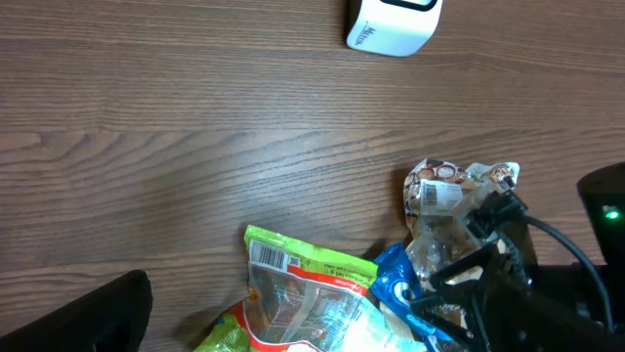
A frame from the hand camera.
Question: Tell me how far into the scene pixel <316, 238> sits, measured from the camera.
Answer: The camera is 0.353 meters from pixel <316, 238>.

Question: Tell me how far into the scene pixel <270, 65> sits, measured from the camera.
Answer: The camera is 0.350 meters from pixel <270, 65>.

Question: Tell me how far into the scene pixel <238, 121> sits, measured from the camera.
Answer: The camera is 0.338 meters from pixel <238, 121>.

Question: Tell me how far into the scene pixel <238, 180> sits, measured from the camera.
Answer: The camera is 0.335 meters from pixel <238, 180>.

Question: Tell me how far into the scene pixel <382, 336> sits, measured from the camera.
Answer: The camera is 0.337 meters from pixel <382, 336>.

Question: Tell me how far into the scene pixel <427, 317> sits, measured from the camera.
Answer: The camera is 0.302 meters from pixel <427, 317>.

